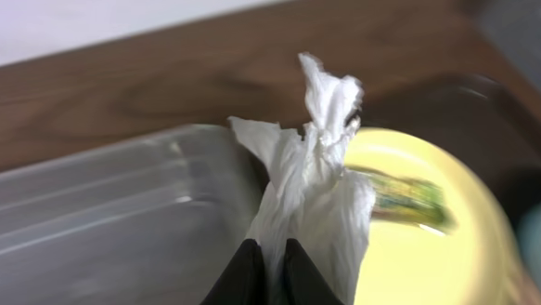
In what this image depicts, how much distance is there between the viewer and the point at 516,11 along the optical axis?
0.35 m

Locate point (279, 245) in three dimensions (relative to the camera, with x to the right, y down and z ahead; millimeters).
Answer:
(3, 28, 91)

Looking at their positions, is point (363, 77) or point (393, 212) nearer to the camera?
point (393, 212)

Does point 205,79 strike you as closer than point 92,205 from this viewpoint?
No

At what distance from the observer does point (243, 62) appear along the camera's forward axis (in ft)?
1.13

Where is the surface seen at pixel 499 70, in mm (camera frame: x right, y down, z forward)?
(272, -98, 356)

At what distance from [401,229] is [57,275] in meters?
0.29

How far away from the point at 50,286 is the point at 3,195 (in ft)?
0.33

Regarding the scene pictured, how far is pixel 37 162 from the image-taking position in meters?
0.28

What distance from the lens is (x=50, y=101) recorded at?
313 mm

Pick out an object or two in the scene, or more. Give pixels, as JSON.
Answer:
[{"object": "crumpled paper", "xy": [311, 184]}]

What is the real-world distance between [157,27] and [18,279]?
28.5 cm

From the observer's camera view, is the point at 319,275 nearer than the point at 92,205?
Yes

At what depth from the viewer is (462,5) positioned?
1.336 ft

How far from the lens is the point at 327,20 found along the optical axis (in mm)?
383

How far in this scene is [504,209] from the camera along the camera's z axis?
277mm

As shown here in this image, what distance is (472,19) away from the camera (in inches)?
15.57

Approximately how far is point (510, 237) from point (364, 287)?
0.14m
